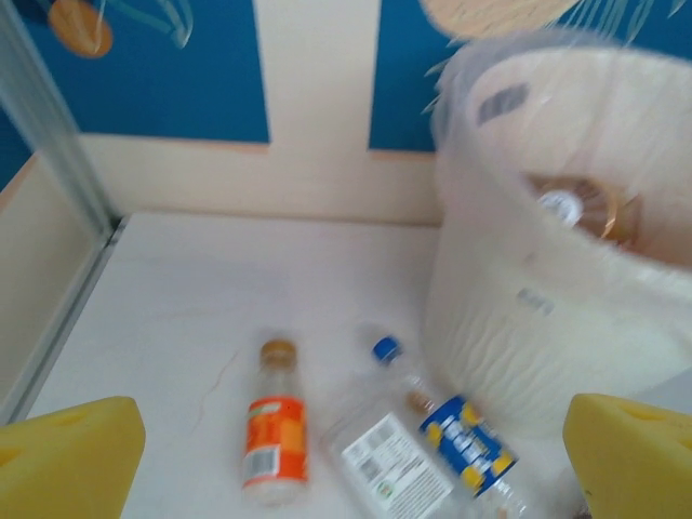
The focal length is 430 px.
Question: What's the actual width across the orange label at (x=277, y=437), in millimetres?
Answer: 54 mm.

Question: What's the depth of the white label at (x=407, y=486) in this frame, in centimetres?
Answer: 36.9 cm.

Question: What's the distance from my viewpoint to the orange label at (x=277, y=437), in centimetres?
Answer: 38.1 cm.

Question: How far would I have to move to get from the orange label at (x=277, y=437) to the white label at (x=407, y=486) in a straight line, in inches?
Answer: 4.8 in.

